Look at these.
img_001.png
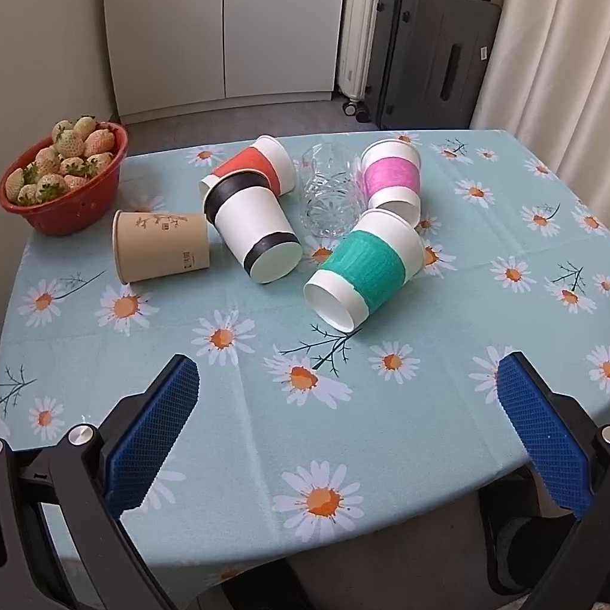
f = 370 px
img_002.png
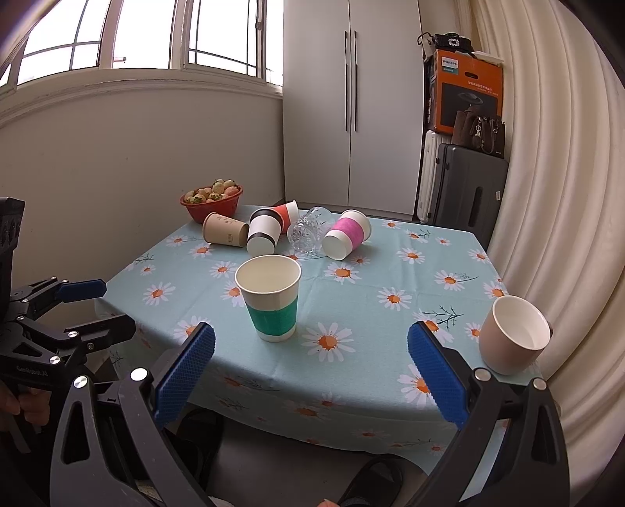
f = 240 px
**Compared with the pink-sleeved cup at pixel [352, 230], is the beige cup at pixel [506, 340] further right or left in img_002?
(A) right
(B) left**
(A) right

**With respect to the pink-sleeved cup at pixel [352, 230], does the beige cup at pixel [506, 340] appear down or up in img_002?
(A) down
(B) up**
(A) down

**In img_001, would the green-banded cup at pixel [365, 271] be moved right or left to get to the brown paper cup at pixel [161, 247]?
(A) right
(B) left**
(B) left

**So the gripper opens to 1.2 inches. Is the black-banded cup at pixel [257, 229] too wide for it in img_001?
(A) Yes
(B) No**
(A) Yes

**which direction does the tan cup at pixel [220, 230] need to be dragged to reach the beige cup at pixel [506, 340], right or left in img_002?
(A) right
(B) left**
(A) right

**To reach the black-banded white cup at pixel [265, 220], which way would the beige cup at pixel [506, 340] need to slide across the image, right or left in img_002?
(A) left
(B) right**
(A) left

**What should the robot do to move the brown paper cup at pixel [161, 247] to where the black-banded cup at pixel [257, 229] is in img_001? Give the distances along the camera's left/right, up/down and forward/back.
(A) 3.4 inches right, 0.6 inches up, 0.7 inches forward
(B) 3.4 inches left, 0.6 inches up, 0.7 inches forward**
(A) 3.4 inches right, 0.6 inches up, 0.7 inches forward

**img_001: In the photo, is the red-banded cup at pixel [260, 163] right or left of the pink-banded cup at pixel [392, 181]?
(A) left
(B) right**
(A) left

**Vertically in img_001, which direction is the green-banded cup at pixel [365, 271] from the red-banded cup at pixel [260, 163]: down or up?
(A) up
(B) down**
(B) down

